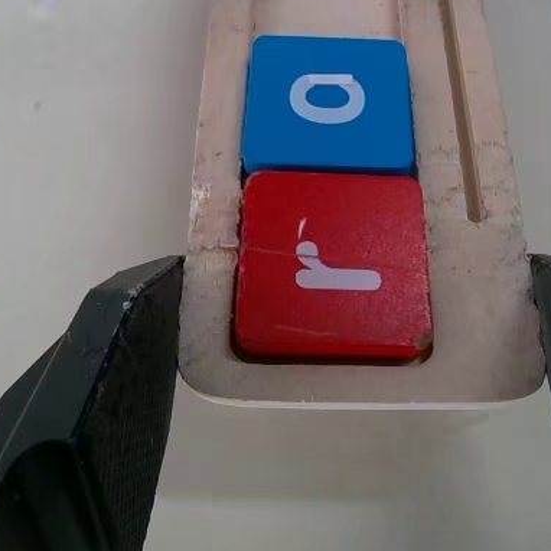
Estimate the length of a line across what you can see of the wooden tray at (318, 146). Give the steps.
True span ≈ 6.1 cm
Edge pixels: (196, 146), (507, 146)
Span in pixels = 507 - 196 = 311 px
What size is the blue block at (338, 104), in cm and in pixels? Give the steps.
True span ≈ 3.1 cm
Edge pixels: (247, 104), (410, 105)
Span in pixels = √((410 - 247)² + (105 - 104)²) = 163 px
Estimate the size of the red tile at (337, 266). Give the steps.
True span ≈ 3.1 cm
Edge pixels: (240, 264), (426, 269)
Span in pixels = √((426 - 240)² + (269 - 264)²) = 186 px
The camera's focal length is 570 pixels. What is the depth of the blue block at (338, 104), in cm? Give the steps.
Distance from the camera = focal length × true span / span in pixels = 570 × 3.1 / 163 = 10.8 cm
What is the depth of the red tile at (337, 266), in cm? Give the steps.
Distance from the camera = focal length × true span / span in pixels = 570 × 3.1 / 186 = 9.5 cm
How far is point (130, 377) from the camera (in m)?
0.071
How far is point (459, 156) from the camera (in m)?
0.111
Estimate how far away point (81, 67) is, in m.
0.158
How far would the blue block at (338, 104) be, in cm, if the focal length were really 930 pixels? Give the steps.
Distance from the camera = focal length × true span / span in pixels = 930 × 3.1 / 163 = 17.7 cm
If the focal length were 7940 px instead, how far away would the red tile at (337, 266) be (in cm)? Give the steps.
Distance from the camera = focal length × true span / span in pixels = 7940 × 3.1 / 186 = 132.3 cm
